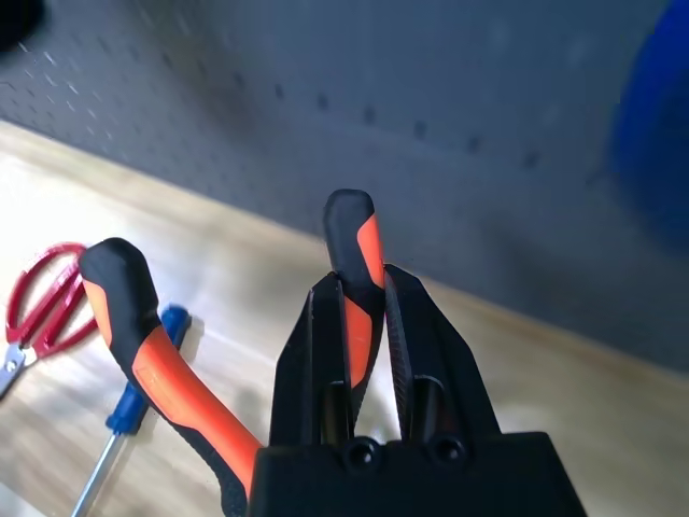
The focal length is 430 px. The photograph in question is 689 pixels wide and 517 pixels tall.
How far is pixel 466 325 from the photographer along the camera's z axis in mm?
290

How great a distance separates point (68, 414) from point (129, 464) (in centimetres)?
5.5

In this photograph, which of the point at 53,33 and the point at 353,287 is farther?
the point at 53,33

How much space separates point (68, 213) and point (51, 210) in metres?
0.017

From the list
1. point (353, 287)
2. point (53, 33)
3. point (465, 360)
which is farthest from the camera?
point (53, 33)

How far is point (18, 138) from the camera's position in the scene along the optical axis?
39.2 centimetres

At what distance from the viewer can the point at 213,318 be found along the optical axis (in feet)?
0.937

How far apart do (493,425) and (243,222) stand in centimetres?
27.2

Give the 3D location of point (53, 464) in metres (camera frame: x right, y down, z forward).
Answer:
(-0.171, 0.124, 0.251)

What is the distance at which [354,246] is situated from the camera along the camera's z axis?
0.122 metres

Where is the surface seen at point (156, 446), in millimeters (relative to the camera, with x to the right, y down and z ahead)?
(-108, 112, 250)

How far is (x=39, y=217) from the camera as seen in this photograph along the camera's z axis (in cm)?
34.3

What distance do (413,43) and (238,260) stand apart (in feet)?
0.669

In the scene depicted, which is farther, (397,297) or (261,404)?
(261,404)

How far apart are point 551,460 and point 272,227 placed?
273 millimetres

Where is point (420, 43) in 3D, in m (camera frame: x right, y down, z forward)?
(0.028, -0.073, 0.144)

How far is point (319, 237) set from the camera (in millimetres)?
308

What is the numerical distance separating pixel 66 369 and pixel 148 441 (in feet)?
0.262

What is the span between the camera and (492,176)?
181 mm

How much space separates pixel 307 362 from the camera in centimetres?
9.2

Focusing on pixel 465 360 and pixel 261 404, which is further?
pixel 261 404

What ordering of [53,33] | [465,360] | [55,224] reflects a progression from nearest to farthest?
[465,360] → [53,33] → [55,224]

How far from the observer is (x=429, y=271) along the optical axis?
280 millimetres
